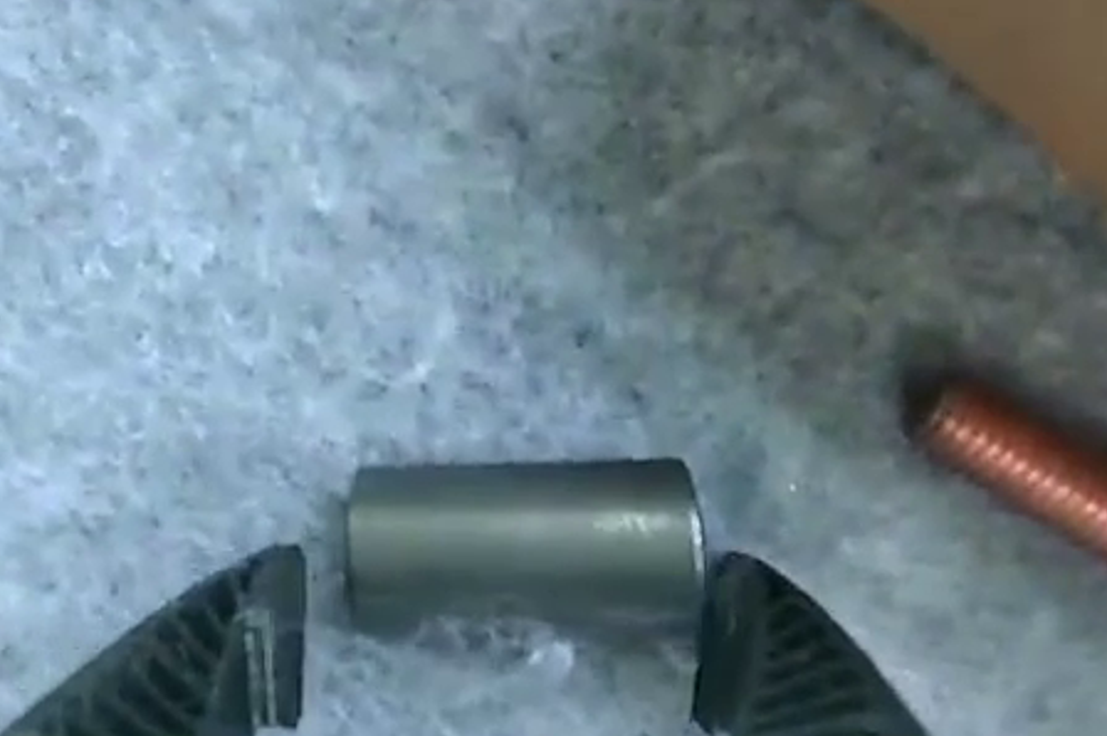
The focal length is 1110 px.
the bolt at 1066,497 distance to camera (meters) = 0.11
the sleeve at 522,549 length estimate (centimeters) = 4
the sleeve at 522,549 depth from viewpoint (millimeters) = 111
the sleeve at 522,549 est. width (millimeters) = 15
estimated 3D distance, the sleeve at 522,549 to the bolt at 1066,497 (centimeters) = 5
